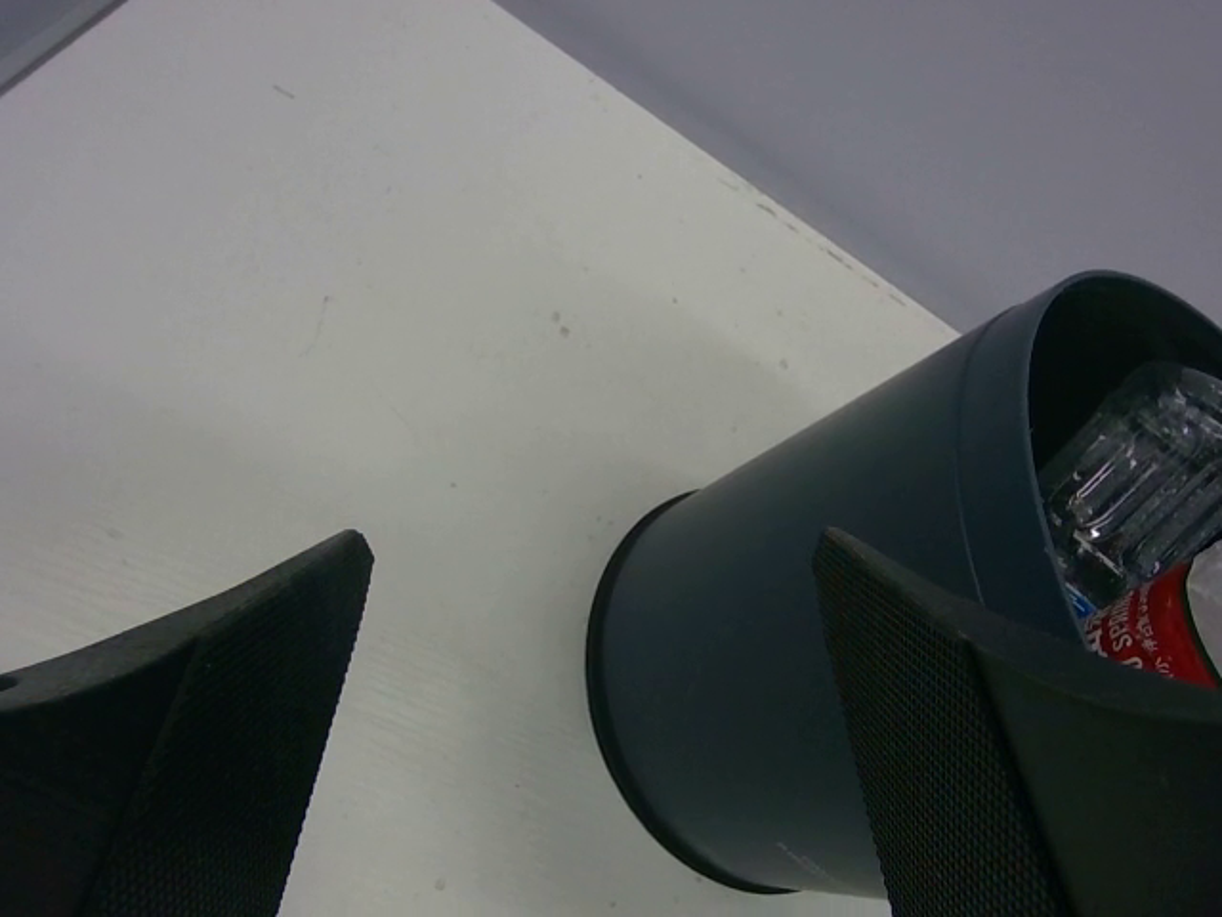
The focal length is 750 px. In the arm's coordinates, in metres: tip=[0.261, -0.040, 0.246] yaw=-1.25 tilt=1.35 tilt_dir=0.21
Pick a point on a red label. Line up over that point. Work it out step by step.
Red label: at (1148, 648)
Going straight down, the gripper lands at: (364, 736)
Offset right in the image ~ 0.172 m
Offset up in the image ~ 0.003 m
Image right, in the arm's axes = (cos(yaw), sin(yaw)) = (cos(-1.25), sin(-1.25)) = (0.315, -0.949)
Image up, in the arm's axes = (-sin(yaw), cos(yaw)) = (0.949, 0.315)
Move = offset right * image right + offset up * image up = 0.172 * (0.315, -0.949) + 0.003 * (0.949, 0.315) = (0.057, -0.162) m
New position = tip + move = (0.261, -0.040) + (0.057, -0.162) = (0.318, -0.202) m
Distance to move = sqrt(0.057**2 + (-0.162)**2) = 0.172 m
Lined up before moving (within 0.02 m)? 0.172 >= 0.02, so no
